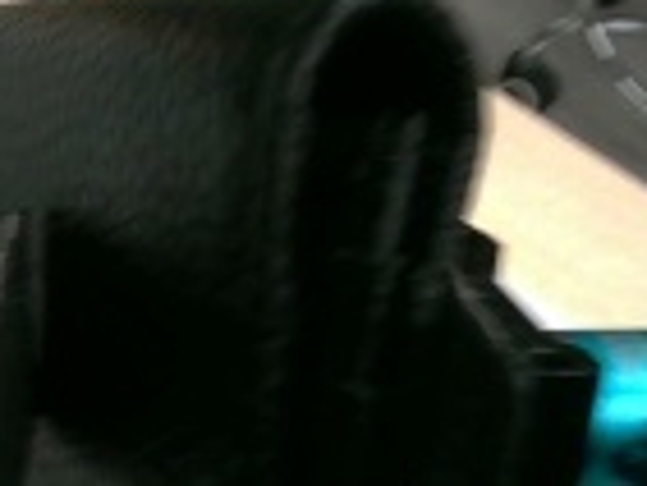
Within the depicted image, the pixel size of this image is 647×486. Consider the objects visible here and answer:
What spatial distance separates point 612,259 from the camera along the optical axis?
354mm

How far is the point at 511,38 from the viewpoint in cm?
122.9

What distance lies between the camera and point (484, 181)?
13.99 inches

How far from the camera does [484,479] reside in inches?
3.50

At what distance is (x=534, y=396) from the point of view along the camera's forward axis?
8.5cm

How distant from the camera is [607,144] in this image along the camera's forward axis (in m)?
1.166

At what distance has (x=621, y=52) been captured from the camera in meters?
1.218
